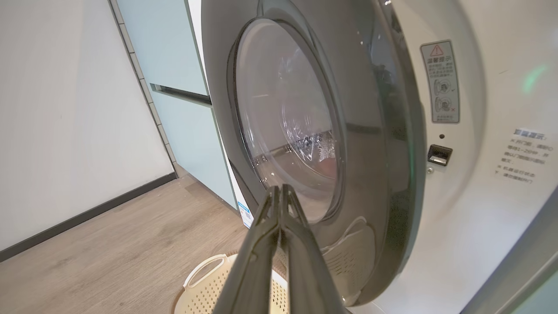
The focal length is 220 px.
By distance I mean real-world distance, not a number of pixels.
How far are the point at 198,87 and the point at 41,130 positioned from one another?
744mm

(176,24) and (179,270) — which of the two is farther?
(179,270)

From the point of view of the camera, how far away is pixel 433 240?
0.903 feet

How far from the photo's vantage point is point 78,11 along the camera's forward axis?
72.4cm

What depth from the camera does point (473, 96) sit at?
19.1 cm

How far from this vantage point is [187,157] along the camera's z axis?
3.155ft

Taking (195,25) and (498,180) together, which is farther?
(195,25)

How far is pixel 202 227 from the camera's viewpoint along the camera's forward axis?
0.874 metres

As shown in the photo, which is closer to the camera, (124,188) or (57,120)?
(57,120)

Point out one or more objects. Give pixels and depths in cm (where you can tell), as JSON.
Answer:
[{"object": "door", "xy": [371, 131]}, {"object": "white wall", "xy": [65, 109], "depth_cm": 80.8}, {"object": "white washing machine", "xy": [471, 196], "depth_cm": 22.1}]

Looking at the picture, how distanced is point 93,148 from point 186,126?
1.657 feet

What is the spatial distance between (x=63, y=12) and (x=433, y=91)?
112.7cm

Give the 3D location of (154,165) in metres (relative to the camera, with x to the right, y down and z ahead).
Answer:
(-0.657, 0.042, 1.128)

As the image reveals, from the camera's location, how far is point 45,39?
69.3 centimetres

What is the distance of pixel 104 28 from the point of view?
79.3 centimetres

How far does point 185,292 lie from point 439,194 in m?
0.527

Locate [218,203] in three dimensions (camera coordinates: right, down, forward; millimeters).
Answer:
(-278, 211, 996)

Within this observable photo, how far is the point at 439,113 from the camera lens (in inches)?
8.67
